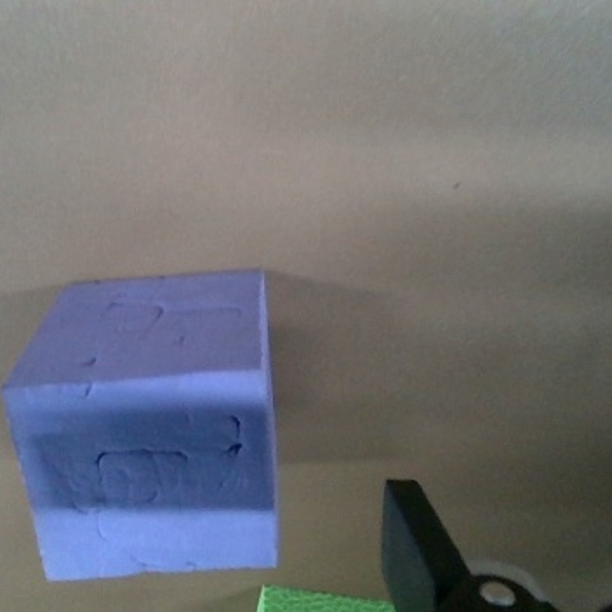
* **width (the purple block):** 62 millimeters
